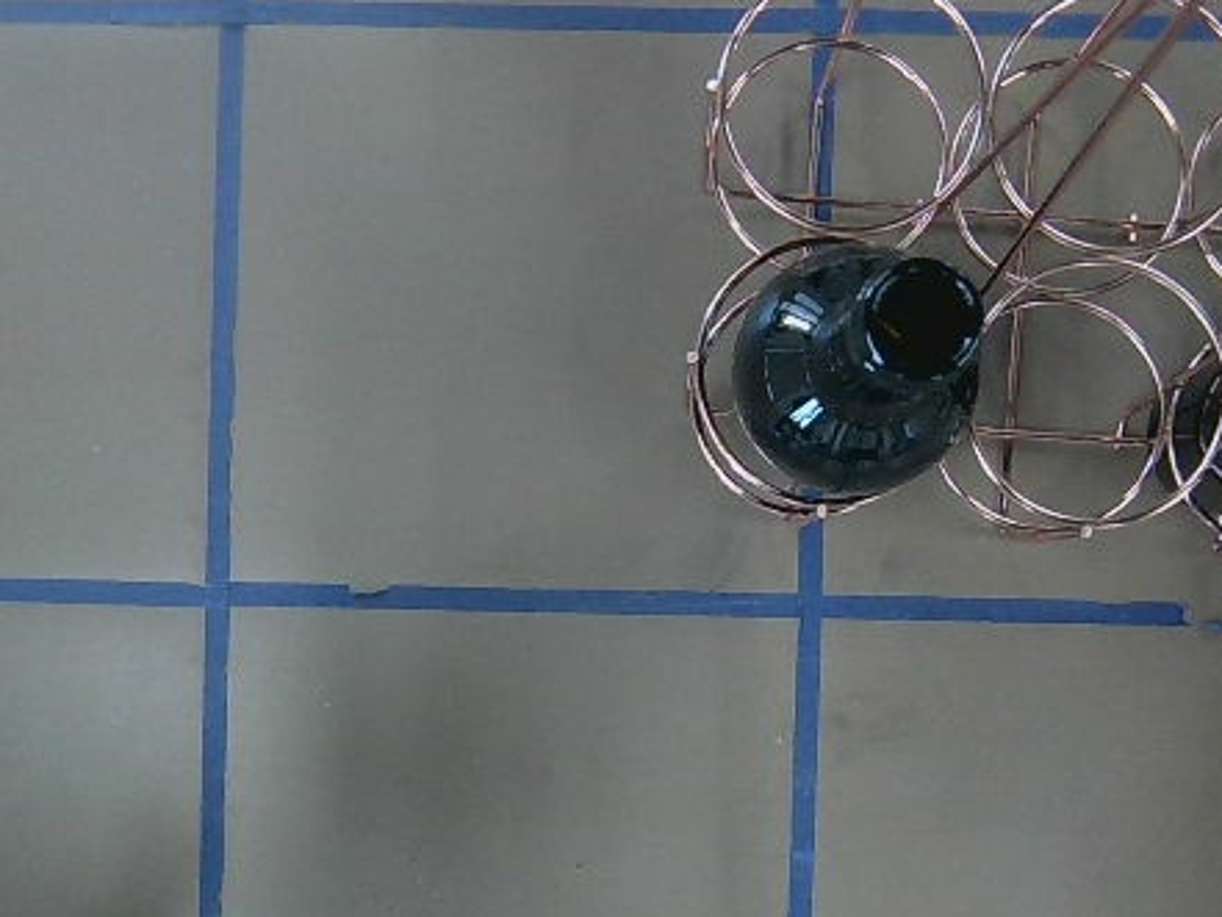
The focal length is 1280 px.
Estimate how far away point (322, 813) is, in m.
0.532
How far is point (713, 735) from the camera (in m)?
0.530
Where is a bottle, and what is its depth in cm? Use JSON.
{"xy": [860, 342], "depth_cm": 27.6}
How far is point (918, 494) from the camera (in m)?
0.527
